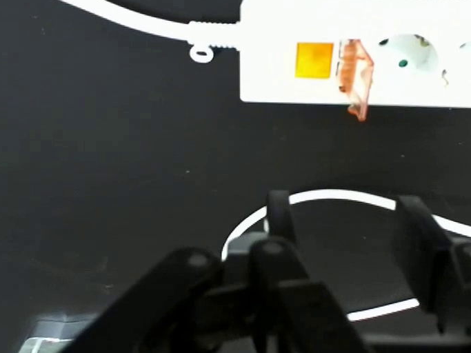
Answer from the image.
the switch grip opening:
2 centimeters
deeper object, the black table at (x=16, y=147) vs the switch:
the black table
